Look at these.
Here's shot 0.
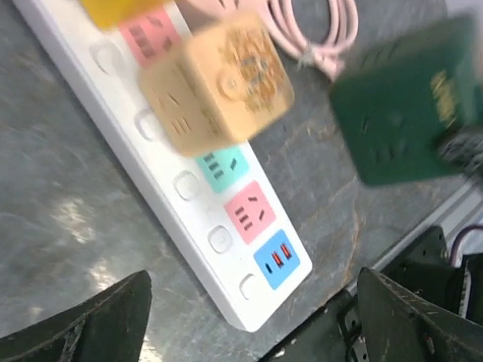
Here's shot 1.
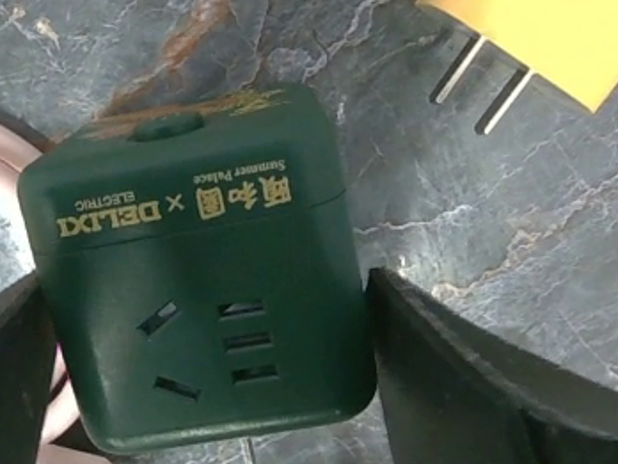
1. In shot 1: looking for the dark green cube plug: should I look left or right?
left
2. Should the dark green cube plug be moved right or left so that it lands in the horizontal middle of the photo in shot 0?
left
